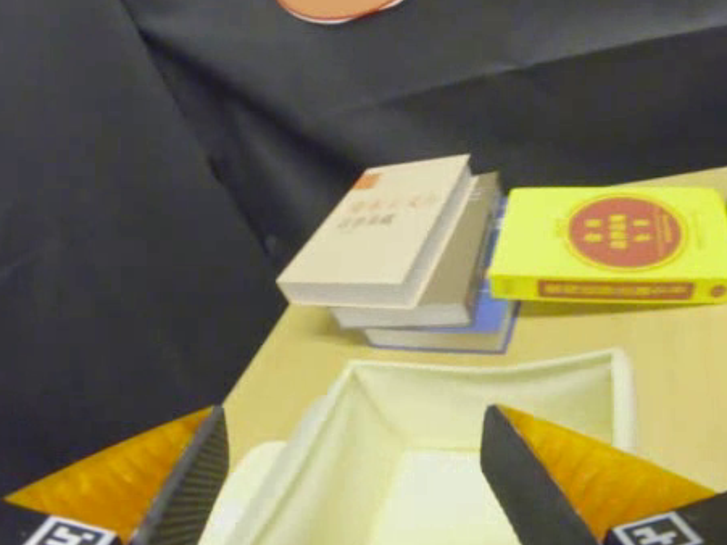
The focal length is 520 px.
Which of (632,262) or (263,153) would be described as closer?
(632,262)

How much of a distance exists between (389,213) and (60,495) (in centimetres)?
57.8

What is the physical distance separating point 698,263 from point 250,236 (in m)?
0.869

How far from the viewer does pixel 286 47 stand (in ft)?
2.733

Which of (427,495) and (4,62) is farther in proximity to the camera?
(4,62)

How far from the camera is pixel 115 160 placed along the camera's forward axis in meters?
0.874

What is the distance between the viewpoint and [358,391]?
37.3 cm

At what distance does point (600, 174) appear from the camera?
80.0 centimetres

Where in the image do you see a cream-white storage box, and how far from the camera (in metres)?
(448, 386), 0.342 metres

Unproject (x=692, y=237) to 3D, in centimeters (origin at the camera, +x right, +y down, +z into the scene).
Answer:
(35.9, -2.7, 48.8)

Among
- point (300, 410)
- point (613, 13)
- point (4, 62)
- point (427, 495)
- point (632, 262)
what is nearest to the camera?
point (427, 495)

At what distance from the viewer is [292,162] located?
1.002 metres

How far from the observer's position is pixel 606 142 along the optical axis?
2.491ft

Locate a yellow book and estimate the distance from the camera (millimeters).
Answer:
[619,244], 514 millimeters

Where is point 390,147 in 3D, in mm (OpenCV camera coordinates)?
(49, -252, 893)

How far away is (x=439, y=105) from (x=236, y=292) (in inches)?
23.47

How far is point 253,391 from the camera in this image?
0.594m

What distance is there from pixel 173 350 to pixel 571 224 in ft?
2.517

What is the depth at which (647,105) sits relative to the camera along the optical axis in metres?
0.692
